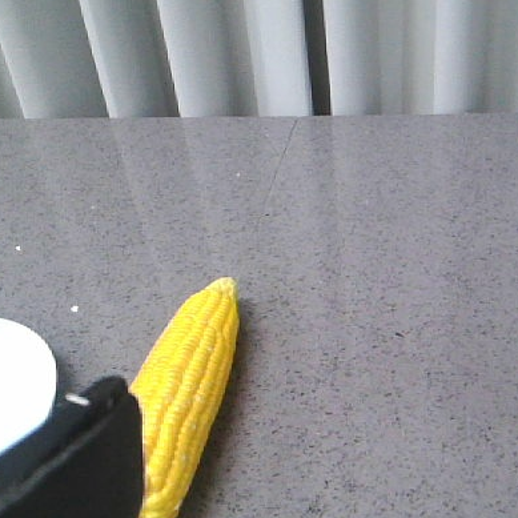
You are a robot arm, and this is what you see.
(1) Which direction and how far sideways to align the fingertips with the corn near <180, 381>?
A. left: 0.09 m
B. right: 0.09 m
Solution: A
(2) how much further does the gripper need to advance to be level with the corn near <180, 381>
A. 0.43 m
B. 0.09 m
C. 0.04 m
D. 0.19 m
Solution: D
